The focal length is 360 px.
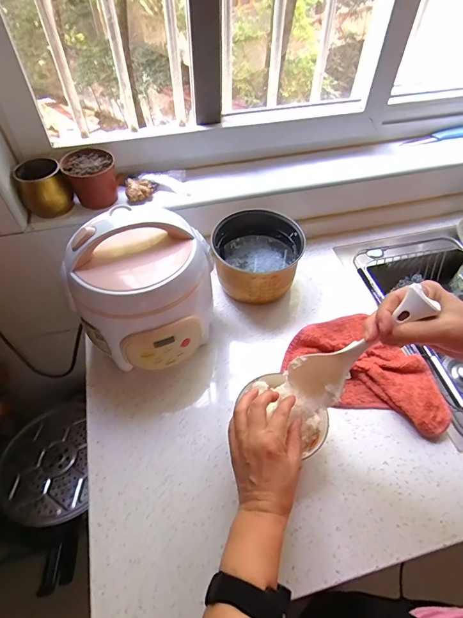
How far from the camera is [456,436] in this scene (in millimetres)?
546

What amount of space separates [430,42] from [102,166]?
3.233ft

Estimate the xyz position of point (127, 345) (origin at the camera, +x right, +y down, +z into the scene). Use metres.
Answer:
(-0.147, 0.052, 0.511)

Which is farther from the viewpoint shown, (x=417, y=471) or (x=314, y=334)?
(x=314, y=334)

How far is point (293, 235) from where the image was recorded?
686 mm

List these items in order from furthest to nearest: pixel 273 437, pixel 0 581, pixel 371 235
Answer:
1. pixel 0 581
2. pixel 371 235
3. pixel 273 437

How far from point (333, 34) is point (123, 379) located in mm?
931

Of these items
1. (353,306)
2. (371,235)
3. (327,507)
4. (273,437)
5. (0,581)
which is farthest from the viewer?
(0,581)

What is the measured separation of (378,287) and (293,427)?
1.355 ft

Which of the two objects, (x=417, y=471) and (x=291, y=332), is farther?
(x=291, y=332)

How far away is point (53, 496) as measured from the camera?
2.608 feet

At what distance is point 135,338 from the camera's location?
509mm

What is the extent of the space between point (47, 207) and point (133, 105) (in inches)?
14.11

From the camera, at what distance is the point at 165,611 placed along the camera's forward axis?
0.416m

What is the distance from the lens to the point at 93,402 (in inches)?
22.55

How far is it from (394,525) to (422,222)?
67.4 cm

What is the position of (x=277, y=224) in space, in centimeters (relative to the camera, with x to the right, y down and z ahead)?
(9.0, -16.4, 70.1)

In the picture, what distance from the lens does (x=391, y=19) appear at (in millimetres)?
651

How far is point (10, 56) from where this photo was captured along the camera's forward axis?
537 mm

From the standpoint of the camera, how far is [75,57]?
29.57 inches

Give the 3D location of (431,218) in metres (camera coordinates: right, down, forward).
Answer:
(0.483, -0.218, 0.870)

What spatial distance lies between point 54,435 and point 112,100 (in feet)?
2.644

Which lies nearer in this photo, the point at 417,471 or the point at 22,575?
the point at 417,471
